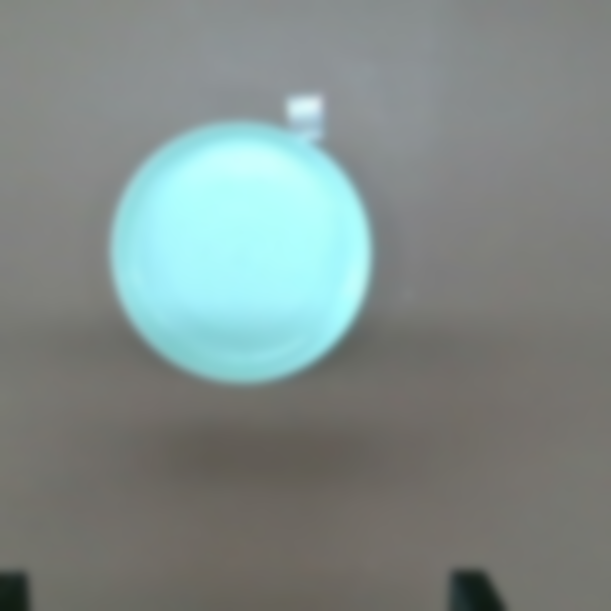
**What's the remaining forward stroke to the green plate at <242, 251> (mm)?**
368 mm

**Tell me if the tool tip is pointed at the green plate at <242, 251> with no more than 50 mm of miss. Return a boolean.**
false

